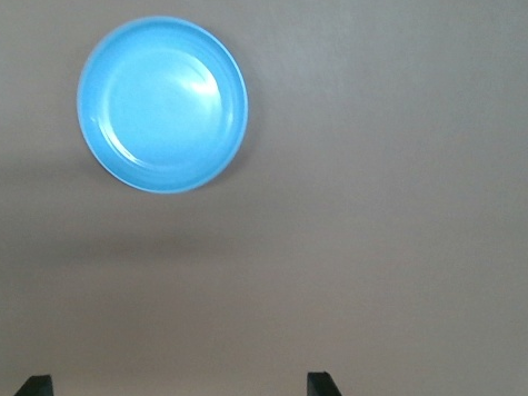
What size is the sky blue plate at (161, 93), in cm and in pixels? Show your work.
Physical size ≈ 19.8 cm
Opposite edges: (162, 17), (162, 192)
Size in pixels = 192 − 17 = 175 px
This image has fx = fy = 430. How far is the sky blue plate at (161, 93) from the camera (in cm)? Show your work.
Depth = focal length × physical size ÷ size in pixels = 430 × 19.8 ÷ 175 = 48.7 cm
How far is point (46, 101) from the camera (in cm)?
52.3
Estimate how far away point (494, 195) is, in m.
0.526
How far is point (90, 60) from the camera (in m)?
0.482
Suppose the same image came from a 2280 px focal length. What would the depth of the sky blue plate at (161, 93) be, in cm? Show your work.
Depth = focal length × physical size ÷ size in pixels = 2280 × 19.8 ÷ 175 = 258.0 cm
